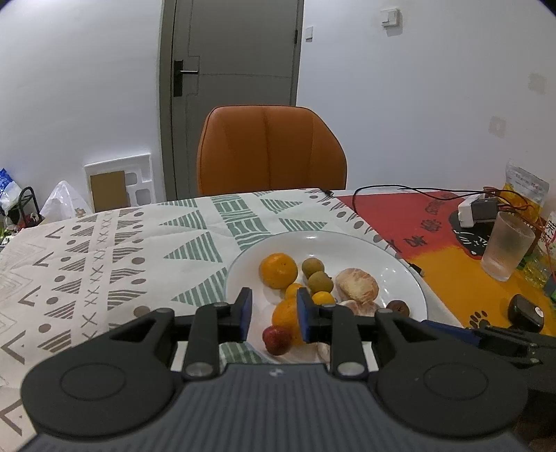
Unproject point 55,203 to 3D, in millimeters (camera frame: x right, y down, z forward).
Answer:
(-1294, -168, 1097)

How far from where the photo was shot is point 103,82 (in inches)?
42.44

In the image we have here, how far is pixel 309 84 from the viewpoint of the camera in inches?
55.42

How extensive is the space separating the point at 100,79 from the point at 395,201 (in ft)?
5.339

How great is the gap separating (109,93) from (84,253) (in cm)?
137.8

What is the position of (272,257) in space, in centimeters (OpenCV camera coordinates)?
(-0.4, 2.7, 27.7)

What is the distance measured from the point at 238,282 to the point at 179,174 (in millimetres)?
1499

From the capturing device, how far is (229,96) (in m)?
1.431

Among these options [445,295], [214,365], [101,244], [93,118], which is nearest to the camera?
[214,365]

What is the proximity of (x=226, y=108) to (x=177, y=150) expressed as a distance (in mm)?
954

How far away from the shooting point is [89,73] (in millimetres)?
1003

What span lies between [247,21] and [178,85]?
599 mm

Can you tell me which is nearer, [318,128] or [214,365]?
[214,365]

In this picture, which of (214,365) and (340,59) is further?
(340,59)

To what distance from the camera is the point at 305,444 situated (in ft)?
0.119

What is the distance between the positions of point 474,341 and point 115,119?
1732 mm

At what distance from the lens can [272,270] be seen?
269mm

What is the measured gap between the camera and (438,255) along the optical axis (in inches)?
14.85

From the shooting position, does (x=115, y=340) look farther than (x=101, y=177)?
No

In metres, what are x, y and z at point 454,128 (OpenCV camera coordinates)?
(0.583, -0.338, 0.646)

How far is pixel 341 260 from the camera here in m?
0.312

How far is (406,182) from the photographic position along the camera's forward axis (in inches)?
35.99

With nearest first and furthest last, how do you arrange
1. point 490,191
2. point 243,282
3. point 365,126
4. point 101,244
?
point 243,282 → point 101,244 → point 490,191 → point 365,126
